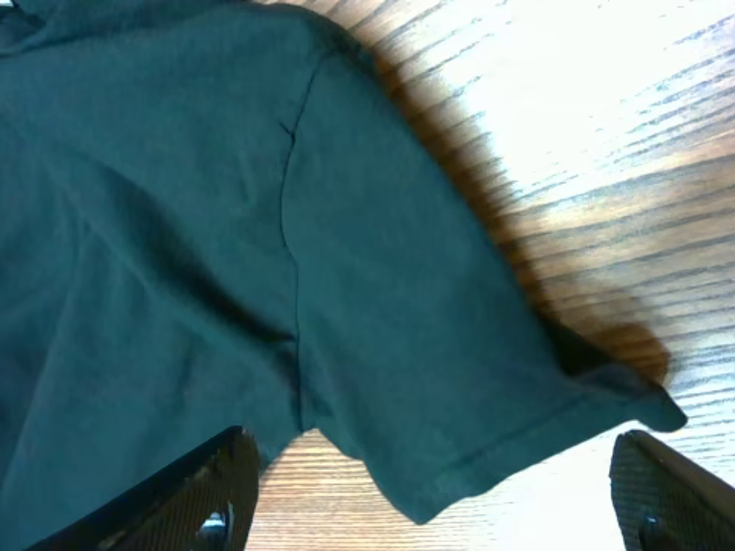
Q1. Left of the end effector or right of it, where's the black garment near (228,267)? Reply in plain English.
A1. I'd say left.

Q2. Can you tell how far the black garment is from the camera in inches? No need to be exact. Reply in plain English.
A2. Somewhere near 9 inches.

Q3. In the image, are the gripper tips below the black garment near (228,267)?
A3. Yes.

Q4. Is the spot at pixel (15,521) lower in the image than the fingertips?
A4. Yes.

